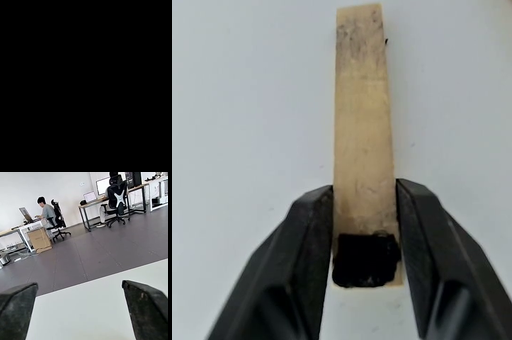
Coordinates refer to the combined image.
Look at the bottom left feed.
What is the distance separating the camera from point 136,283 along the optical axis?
0.273 ft

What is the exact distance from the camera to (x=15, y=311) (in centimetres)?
6.8

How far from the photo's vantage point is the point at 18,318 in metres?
0.070

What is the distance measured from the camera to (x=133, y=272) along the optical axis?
413mm

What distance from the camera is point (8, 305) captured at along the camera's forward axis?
6.3 cm

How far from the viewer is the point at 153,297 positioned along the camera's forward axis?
65mm

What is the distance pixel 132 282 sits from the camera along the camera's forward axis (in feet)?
0.286

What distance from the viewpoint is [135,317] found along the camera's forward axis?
0.260 feet
